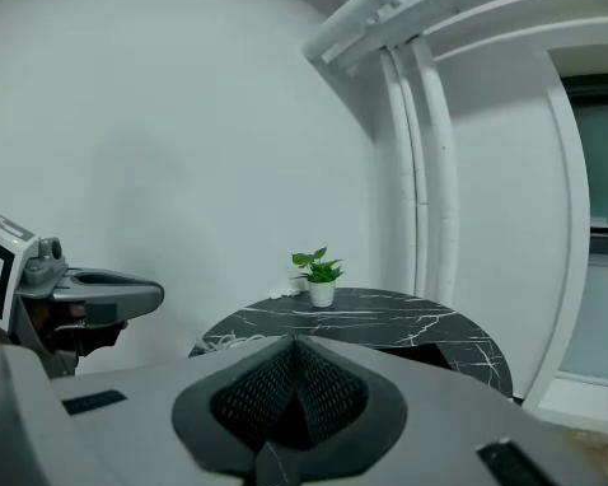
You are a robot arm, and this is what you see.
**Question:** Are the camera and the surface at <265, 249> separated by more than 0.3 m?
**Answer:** Yes

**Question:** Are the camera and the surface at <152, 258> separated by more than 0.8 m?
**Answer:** No

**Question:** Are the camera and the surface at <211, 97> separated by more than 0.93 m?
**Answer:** No

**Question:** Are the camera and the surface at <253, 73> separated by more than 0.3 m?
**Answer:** Yes

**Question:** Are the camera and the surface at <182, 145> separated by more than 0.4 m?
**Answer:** Yes

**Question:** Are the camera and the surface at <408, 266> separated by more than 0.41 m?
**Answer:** Yes

